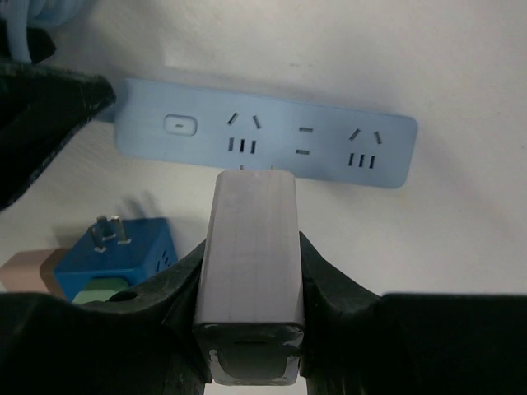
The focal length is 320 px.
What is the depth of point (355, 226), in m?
0.249
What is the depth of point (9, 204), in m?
0.134
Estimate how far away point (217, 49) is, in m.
0.190
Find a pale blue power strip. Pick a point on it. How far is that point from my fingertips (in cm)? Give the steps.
Where the fingertips would meet: pixel (258, 236), depth ≈ 14.9 cm
Pale blue power strip: pixel (173, 123), depth ≈ 18.1 cm
Forward = object depth - fingertip depth = 18.1 - 14.9 = 3.2 cm
Right of the fingertips ≈ -4.9 cm
Down from the fingertips ≈ -5.9 cm
Total distance = √(forward² + right² + down²) = √(3.2² + (-4.9)² + (-5.9)²) = 8.3 cm
